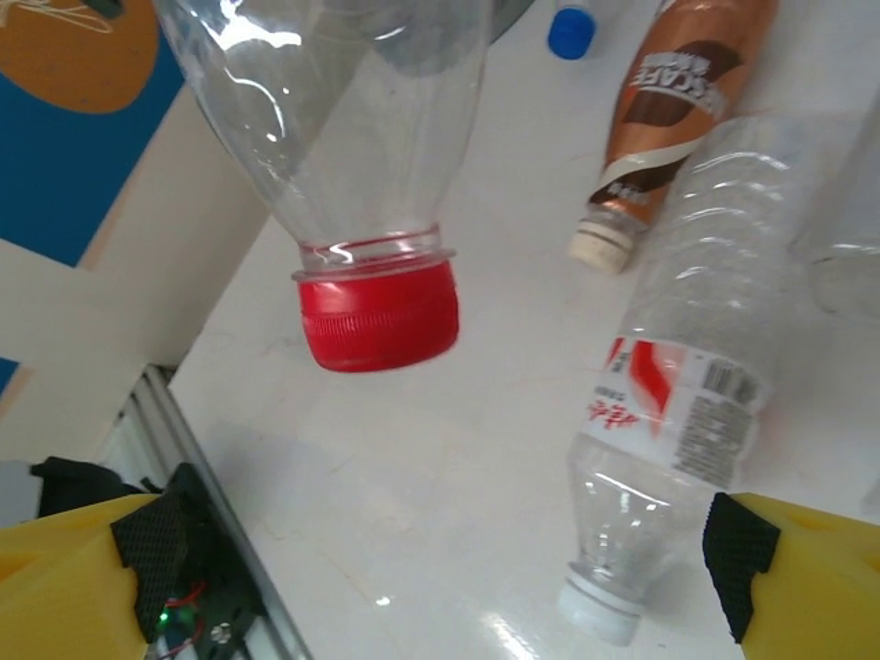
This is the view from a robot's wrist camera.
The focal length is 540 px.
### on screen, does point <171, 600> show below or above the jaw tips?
Below.

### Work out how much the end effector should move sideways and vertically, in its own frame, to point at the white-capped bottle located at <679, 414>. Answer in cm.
Right: 8.8 cm / down: 4.6 cm.

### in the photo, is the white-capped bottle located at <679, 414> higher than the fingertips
Yes.

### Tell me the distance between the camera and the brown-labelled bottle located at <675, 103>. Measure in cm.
Roughly 27.2 cm.

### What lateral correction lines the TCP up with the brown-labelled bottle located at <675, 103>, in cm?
Right: 11.8 cm.

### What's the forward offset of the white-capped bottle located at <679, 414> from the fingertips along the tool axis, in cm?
Roughly 9.8 cm.

